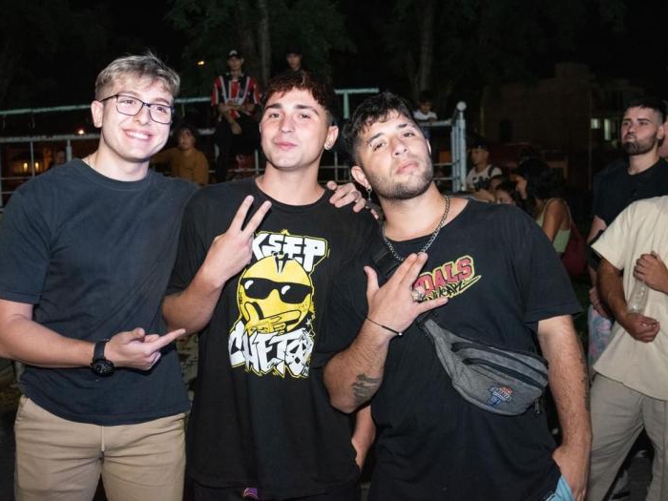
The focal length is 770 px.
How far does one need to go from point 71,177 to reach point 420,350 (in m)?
1.61

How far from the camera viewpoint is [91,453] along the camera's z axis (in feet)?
10.6

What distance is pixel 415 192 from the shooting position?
9.88 ft

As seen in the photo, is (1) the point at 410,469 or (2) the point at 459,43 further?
(2) the point at 459,43

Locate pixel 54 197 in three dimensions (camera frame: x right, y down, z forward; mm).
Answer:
(-1140, -218, 3163)

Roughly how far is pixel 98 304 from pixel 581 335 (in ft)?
27.8

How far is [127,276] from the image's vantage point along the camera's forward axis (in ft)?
10.5

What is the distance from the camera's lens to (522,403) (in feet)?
9.27

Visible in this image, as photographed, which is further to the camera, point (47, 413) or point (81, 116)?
point (81, 116)

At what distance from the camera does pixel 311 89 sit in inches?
140

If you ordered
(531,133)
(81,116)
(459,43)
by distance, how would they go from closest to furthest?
(81,116)
(459,43)
(531,133)

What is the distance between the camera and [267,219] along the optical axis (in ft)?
11.1

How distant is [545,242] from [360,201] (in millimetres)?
931

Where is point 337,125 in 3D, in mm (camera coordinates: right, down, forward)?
(16, -602, 3694)

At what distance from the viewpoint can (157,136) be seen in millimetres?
3335

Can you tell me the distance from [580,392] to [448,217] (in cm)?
84

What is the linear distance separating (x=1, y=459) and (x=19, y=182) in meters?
11.9

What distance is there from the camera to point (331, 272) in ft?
10.9

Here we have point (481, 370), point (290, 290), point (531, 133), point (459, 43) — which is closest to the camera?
point (481, 370)

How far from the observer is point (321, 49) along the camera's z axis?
70.2 ft

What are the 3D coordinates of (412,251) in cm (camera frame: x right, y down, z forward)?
(31, 0, 300)

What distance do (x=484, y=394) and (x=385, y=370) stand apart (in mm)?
410

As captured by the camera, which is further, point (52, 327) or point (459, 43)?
point (459, 43)
